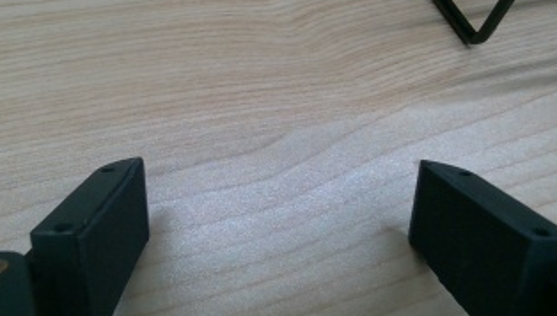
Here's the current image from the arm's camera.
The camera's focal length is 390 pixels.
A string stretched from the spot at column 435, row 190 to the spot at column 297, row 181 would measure 40 mm.
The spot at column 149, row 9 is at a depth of 145 mm.
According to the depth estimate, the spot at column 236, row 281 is 99 mm from the camera.
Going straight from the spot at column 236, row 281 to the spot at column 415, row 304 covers 46 mm.
